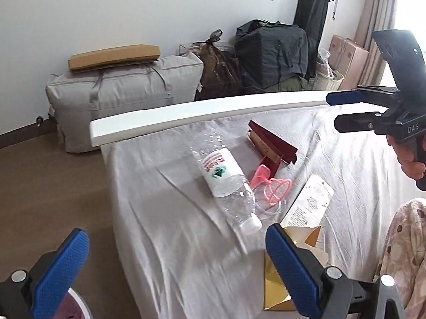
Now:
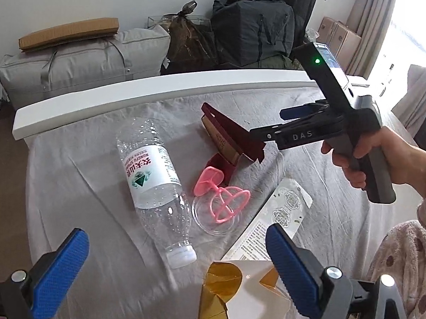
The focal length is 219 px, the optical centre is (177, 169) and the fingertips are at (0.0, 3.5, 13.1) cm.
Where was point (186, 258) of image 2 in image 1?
[256, 224]
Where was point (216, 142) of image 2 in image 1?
[260, 150]
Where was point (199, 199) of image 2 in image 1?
[255, 190]
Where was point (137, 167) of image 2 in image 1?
[215, 164]
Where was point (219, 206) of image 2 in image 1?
[270, 194]
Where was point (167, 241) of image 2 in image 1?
[240, 216]
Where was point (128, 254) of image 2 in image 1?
[209, 229]
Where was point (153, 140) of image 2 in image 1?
[221, 146]
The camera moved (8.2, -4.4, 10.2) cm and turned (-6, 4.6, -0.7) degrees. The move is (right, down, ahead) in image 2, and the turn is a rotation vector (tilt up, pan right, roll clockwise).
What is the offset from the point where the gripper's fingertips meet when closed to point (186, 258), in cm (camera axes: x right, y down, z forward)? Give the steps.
In image 1: (256, 224)
Lens distortion: small
Without the rotation = (256, 224) rotated by (6, -4.6, 0.7) degrees = (235, 200)
Parallax in y = 200 - 258 = -58 px
Pixels from centre = 200 - 169 = 31 px
Depth = (focal length · move down - pixels from centre · move ahead) / parallax = (219 · (-4.4) - 31 · 10.2) / (-58) = (-963.6 - 316.2) / (-58) = -1279.8 / (-58) = 22.1 cm
Right of the camera ≈ 0.9 cm
Down from the camera ≈ 9.5 cm
Offset = (right, down, depth) - fingertips = (0.9, 9.5, 22.1) - (0.0, 3.5, 13.1) = (0.9, 6.0, 9.0) cm
Between the fingers? no
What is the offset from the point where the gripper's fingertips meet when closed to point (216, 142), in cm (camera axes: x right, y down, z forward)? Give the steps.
In image 1: (260, 150)
Lens distortion: too large to triangulate
Depth by eye ≈ 36.2 cm
Right of the camera = (x - centre x) · depth / focal length = (216 - 177) · 36.2 / 219 = 6.4 cm
Down from the camera = (y - centre y) · depth / focal length = (142 - 169) · 36.2 / 219 = -4.5 cm
Offset = (right, down, depth) - fingertips = (6.4, -4.5, 36.2) - (0.0, 3.5, 13.1) = (6.4, -8.0, 23.1) cm
Between the fingers? no
